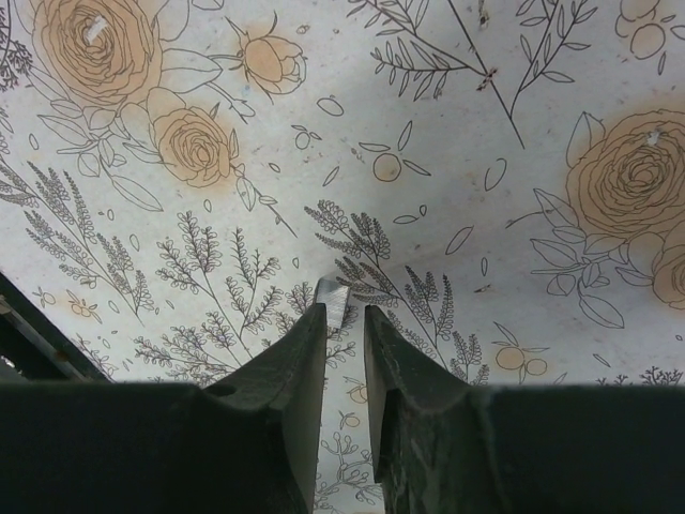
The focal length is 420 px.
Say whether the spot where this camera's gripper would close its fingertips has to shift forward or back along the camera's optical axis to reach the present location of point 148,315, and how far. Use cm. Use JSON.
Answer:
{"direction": "forward", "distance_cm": 3.0}

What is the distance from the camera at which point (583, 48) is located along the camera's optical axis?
0.111 meters

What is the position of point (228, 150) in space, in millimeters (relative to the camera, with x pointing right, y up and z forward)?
(-39, 37, 139)

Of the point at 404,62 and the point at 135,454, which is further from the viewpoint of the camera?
the point at 404,62

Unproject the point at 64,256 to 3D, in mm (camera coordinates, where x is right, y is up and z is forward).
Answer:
(-115, 2, 170)

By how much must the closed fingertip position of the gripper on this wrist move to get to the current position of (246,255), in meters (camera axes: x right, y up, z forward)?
(-0.037, 0.021, 0.008)

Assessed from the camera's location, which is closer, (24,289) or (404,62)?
(404,62)

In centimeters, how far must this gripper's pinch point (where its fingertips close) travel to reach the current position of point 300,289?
2.2

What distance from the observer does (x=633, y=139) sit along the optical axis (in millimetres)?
120

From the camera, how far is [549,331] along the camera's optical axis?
0.507ft

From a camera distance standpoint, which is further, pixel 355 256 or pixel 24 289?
pixel 24 289

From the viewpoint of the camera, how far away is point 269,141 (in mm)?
136

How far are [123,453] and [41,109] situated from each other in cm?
15.6

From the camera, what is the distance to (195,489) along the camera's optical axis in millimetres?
33

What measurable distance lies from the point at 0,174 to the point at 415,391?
0.173 m

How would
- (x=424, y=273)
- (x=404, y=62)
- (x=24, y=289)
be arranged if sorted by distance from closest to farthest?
(x=404, y=62)
(x=424, y=273)
(x=24, y=289)

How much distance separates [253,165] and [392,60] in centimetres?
5.5

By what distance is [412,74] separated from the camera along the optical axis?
0.120 meters

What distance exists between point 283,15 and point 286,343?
9.1cm

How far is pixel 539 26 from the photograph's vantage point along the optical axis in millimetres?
110

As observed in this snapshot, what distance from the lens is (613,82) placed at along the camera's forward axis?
114 mm

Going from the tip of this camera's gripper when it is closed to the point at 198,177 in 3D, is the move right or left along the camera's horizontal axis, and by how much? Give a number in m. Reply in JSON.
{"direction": "left", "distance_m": 0.051}

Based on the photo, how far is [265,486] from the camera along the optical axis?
57 mm

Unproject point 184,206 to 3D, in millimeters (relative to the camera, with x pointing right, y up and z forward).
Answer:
(-59, 20, 151)

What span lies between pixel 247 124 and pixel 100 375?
153mm

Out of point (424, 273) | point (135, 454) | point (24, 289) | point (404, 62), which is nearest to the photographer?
point (135, 454)

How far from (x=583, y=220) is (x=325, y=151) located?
8.6 cm
